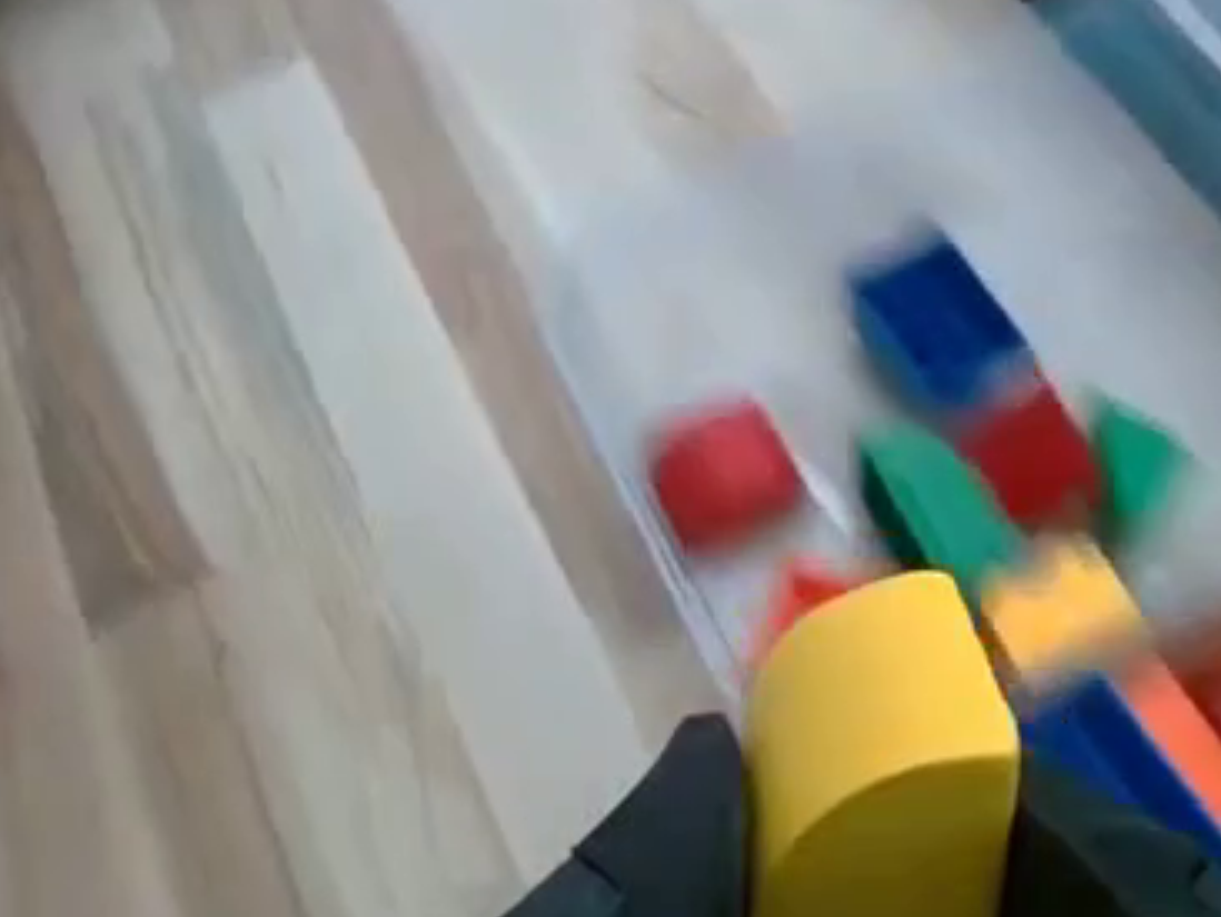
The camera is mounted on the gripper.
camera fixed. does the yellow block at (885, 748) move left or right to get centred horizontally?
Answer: Left.
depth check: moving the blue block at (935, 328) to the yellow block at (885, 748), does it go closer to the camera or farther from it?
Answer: Closer.
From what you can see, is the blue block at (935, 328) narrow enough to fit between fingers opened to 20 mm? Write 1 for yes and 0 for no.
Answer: 0
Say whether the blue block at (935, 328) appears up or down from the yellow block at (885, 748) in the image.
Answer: Up.
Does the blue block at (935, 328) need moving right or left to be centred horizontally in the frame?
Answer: Left.
